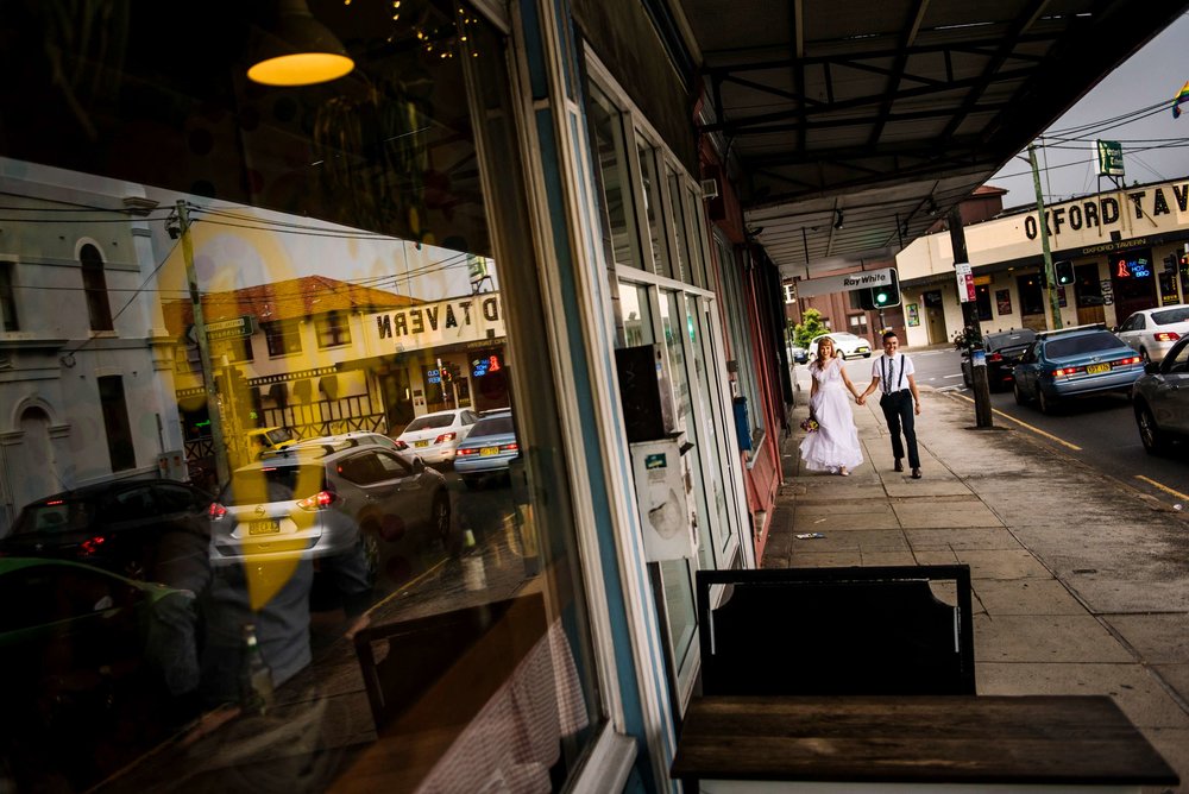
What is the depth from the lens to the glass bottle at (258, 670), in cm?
284.6
